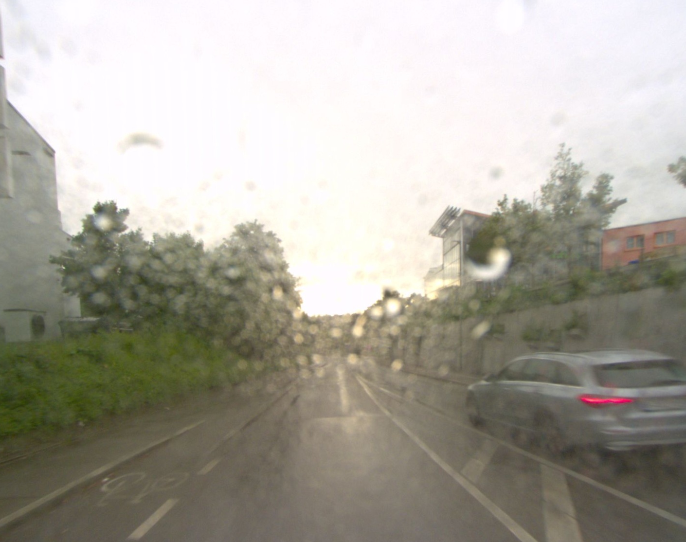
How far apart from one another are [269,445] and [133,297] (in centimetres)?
1673

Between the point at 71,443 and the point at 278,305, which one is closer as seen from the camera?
the point at 71,443

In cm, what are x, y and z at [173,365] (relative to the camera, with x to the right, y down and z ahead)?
(-600, 331, 1497)

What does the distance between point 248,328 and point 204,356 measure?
12.9 metres

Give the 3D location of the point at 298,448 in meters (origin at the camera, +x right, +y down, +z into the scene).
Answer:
(-0.81, 3.15, 7.44)

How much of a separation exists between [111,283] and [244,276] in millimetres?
12457

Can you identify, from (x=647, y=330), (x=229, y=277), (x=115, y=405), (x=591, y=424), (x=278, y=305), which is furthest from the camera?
(x=278, y=305)

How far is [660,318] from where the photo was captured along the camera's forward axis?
11989 mm

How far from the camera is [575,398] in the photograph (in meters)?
5.47

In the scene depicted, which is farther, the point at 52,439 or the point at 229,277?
the point at 229,277

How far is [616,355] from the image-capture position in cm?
1331

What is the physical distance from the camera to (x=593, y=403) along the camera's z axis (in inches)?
202

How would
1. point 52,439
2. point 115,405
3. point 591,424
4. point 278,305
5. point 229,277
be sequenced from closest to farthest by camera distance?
point 591,424 → point 52,439 → point 115,405 → point 229,277 → point 278,305

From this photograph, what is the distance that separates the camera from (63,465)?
6.04 metres

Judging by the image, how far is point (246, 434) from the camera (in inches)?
364

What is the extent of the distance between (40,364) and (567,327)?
15.6m

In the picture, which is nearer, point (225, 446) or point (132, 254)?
point (225, 446)

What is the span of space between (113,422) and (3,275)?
14.7 metres

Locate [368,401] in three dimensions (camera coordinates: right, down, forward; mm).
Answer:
(810, 4369, 14414)

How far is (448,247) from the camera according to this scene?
47.1 meters

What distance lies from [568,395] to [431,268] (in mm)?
59925

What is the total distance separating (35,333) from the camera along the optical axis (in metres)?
17.8

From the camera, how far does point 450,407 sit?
12.0 m
